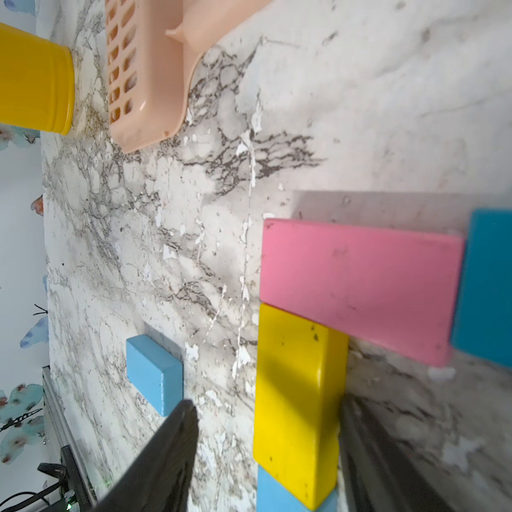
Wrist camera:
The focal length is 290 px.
Which way should the wrist shift in the image, right or left, to go from hovering above the yellow block at pixel 301,349 to hovering above the light blue block at pixel 153,367?

left

If this photo were turned upside down, would the yellow block at pixel 301,349 show up to the left or right of the light blue block at pixel 153,367?

left

In a horizontally flipped, selfie-style version of this photo, is the pink block at pixel 369,281 on the right or left?

left

